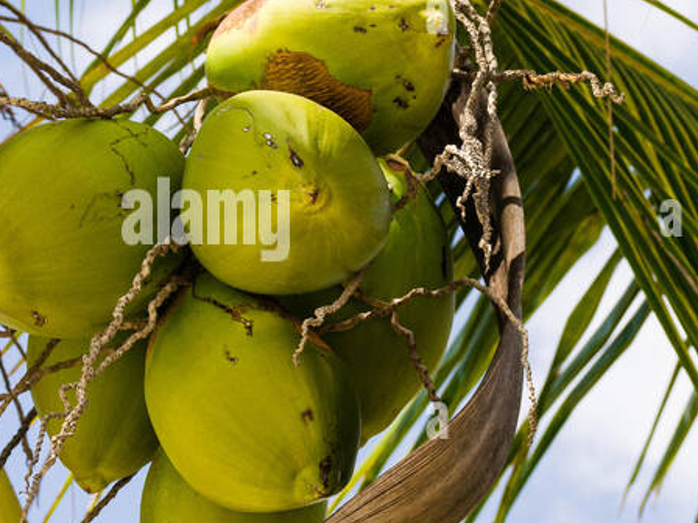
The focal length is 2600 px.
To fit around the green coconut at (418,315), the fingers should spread 0.15 m.
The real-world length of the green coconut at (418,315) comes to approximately 0.23 m.
